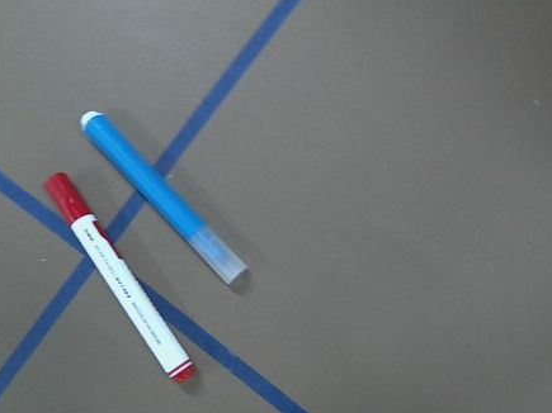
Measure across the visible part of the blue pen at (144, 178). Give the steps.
True span ≈ 13.2 cm
Edge pixels: (84, 114), (237, 276)
Span in the image = √((237 - 84)² + (276 - 114)²) = 223 px
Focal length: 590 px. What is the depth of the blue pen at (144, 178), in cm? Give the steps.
Depth = focal length · true span / span in the image = 590 · 13.2 / 223 = 34.9 cm
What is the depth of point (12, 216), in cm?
36.0
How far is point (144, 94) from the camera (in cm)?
35.4
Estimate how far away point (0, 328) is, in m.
0.36
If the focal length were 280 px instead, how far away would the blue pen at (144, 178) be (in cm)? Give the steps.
Depth = focal length · true span / span in the image = 280 · 13.2 / 223 = 16.6 cm
